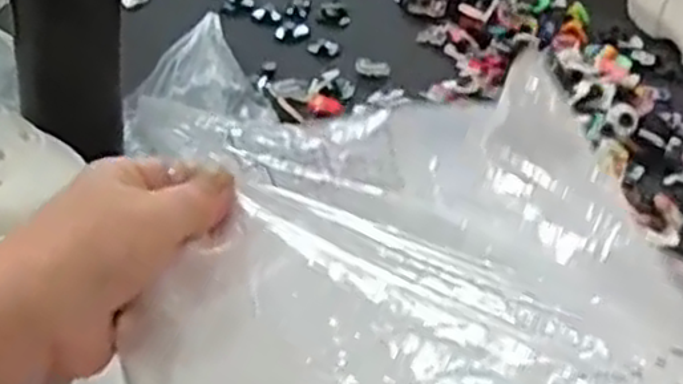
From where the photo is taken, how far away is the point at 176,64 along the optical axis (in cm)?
68.2

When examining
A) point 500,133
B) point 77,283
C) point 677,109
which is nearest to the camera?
point 77,283

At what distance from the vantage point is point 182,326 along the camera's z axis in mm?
364

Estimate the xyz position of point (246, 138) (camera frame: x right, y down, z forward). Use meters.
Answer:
(-0.044, -0.025, 0.425)

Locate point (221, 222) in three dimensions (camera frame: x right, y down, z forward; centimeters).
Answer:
(-5.1, 1.3, 38.9)

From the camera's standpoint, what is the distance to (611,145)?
2.277 feet

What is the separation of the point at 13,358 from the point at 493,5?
22.87 inches

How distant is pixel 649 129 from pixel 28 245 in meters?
0.54

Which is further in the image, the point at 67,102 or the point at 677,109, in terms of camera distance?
the point at 677,109

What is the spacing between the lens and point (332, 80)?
0.72 metres

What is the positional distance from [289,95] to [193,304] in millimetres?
357

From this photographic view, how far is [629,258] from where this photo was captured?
410mm

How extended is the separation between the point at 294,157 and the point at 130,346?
108mm

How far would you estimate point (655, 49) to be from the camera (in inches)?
32.86

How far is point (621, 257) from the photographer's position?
40.9 centimetres

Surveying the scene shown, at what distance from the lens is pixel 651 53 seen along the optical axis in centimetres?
82.5

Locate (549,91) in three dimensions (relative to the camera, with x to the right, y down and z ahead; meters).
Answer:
(0.110, -0.054, 0.492)

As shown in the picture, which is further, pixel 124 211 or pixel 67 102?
pixel 67 102

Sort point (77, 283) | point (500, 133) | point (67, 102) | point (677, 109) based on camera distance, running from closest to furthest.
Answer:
point (77, 283)
point (500, 133)
point (67, 102)
point (677, 109)

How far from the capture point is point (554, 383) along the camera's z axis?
0.30 metres

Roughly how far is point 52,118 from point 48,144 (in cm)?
2.1

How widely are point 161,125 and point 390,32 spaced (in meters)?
0.26

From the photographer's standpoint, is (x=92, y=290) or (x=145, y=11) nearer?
(x=92, y=290)
